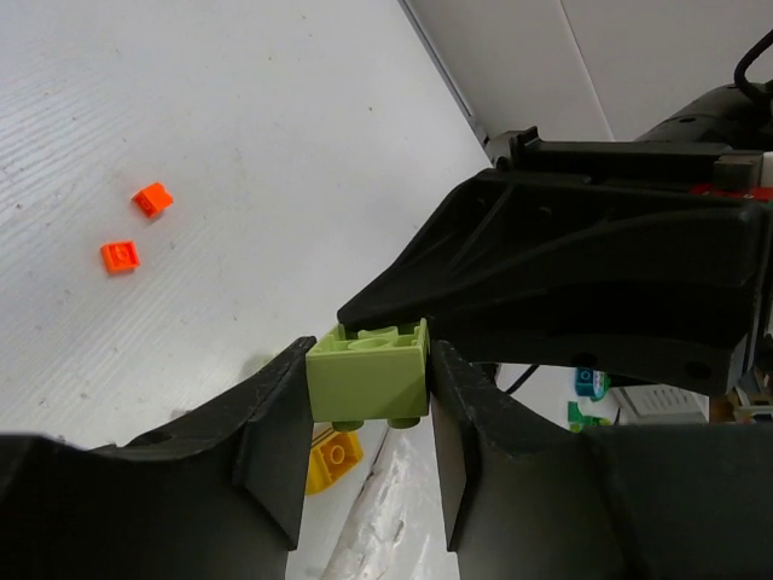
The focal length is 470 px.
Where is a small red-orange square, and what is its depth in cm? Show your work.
Position in the image: (118, 254)
Edge pixels: (117, 241), (123, 271)
Size in pixels = sqrt((123 - 117)^2 + (271 - 241)^2) = 31 px
Actual size: about 1.8 cm
Depth = focal length * actual size / size in pixels = 470 * 1.8 / 31 = 27.3 cm
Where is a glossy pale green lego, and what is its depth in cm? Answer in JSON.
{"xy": [366, 373], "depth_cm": 12.8}
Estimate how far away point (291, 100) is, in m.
0.41
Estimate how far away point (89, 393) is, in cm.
25.9
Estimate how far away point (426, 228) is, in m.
0.18
